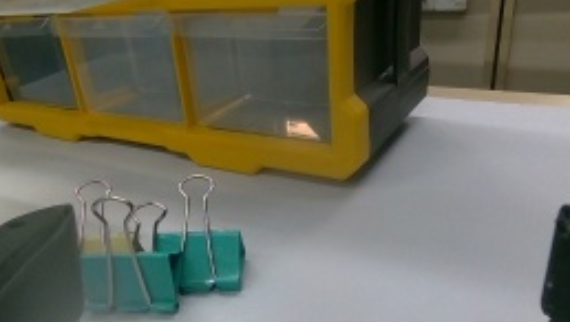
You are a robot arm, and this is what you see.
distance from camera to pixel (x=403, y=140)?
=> roughly 36.4cm
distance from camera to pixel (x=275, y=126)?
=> roughly 32.0cm
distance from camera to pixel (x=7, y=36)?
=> roughly 41.1cm
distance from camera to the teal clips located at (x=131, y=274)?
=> roughly 20.4cm
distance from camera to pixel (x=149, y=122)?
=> roughly 37.2cm
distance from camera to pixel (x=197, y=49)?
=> roughly 32.5cm
